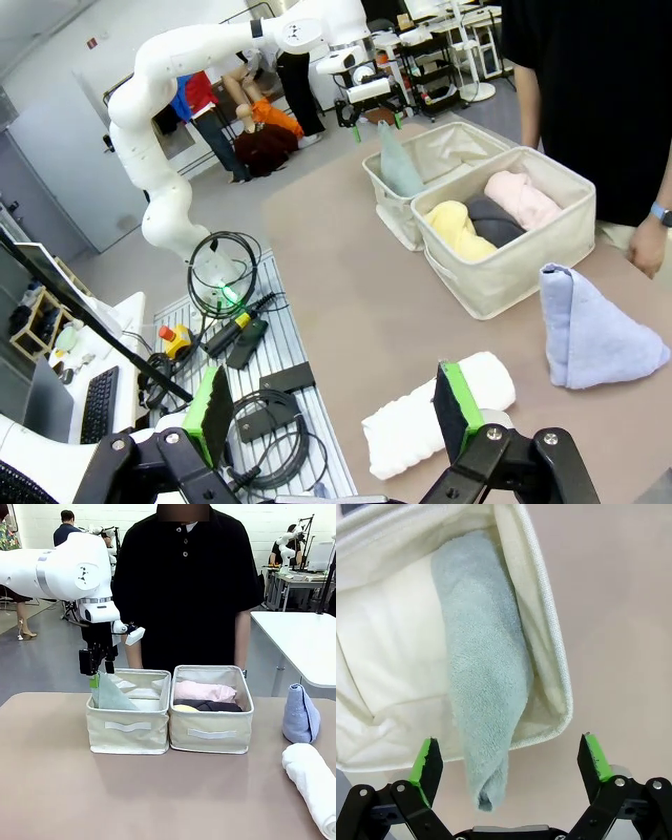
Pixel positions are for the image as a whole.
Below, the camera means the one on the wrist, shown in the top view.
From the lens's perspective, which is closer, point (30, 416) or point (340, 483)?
point (340, 483)

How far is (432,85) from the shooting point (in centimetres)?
294.5

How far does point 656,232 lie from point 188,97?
3.73 meters

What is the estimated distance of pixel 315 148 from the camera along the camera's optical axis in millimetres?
3591

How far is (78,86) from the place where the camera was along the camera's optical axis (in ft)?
10.50

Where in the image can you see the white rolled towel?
[404, 428]

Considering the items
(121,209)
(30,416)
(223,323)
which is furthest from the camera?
(121,209)

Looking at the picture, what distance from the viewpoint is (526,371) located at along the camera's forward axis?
509 mm

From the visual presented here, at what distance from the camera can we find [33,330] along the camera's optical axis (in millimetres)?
2235

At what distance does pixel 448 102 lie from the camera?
3.01 metres

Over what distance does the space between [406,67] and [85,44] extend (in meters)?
3.41

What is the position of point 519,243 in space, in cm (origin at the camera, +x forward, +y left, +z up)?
(51.4, -26.8, 2.4)

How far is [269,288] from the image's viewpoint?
3.654ft

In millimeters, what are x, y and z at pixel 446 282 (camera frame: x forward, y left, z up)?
(672, -200, -41)

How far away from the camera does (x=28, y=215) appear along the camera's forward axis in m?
3.36

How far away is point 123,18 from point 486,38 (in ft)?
12.46

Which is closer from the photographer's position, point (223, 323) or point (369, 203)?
point (369, 203)

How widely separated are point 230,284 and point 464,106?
2.81m
